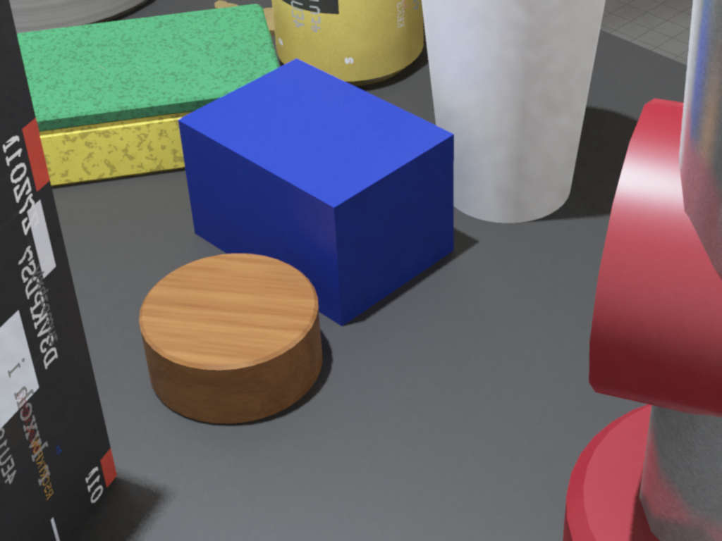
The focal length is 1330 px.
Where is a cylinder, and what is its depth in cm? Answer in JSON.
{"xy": [232, 337], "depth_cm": 40.0}
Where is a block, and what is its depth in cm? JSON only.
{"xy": [321, 184], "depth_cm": 41.9}
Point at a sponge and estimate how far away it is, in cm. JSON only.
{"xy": [136, 86], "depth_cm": 50.4}
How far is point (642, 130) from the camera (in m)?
0.271
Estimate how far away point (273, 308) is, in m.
0.410
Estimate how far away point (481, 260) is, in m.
0.463
